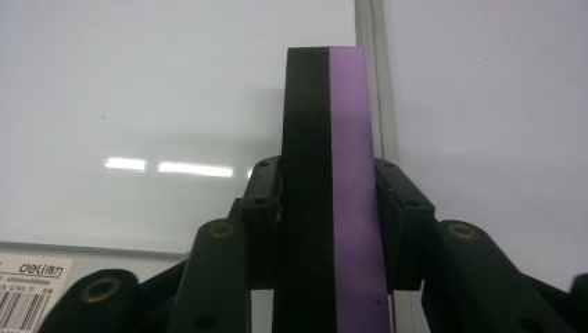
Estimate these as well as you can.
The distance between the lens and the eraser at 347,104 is 4.0 in.
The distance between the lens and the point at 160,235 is 5.3 in.
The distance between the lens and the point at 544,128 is 6.4 in.
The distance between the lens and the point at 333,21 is 7.4 in.
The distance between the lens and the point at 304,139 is 3.8 in.
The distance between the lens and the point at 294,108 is 4.0 in.
